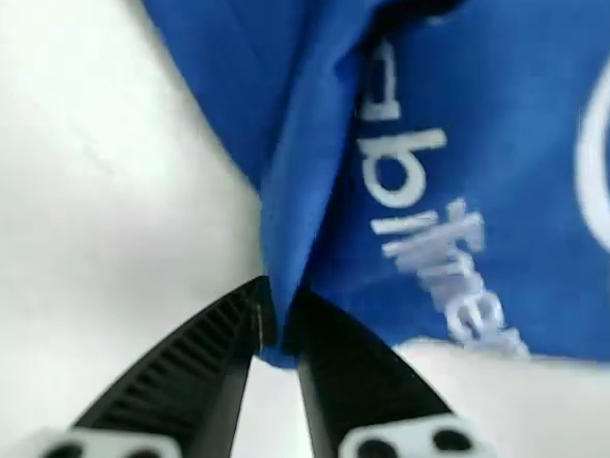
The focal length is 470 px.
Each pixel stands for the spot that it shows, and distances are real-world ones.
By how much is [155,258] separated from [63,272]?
0.029 meters

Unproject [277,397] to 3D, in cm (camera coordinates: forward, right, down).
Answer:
(16.9, -1.0, 6.1)

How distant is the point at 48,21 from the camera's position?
0.373 feet

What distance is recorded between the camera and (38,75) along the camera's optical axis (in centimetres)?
11.9

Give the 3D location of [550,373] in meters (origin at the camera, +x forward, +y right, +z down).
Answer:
(0.168, 0.087, 0.051)

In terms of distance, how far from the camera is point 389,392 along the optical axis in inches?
3.54

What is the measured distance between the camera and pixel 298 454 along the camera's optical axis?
18.3 centimetres

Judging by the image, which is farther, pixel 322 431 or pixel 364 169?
pixel 364 169

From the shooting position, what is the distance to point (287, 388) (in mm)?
167

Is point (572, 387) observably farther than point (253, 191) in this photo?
Yes

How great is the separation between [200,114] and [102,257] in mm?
55

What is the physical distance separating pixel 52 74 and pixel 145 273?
6.1 cm

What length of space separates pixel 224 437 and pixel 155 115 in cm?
8.1

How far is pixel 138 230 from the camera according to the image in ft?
0.454

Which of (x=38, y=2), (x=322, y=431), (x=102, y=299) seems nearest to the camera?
(x=322, y=431)

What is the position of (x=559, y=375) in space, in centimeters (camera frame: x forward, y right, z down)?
(16.8, 9.0, 5.2)

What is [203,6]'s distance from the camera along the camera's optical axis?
0.360 feet

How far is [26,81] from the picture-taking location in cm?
11.9

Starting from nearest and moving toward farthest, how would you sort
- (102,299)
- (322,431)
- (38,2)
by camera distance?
1. (322,431)
2. (38,2)
3. (102,299)

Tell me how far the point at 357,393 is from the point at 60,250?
0.101m

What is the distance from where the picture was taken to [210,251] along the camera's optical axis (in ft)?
0.467

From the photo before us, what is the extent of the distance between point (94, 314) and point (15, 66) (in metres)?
0.077
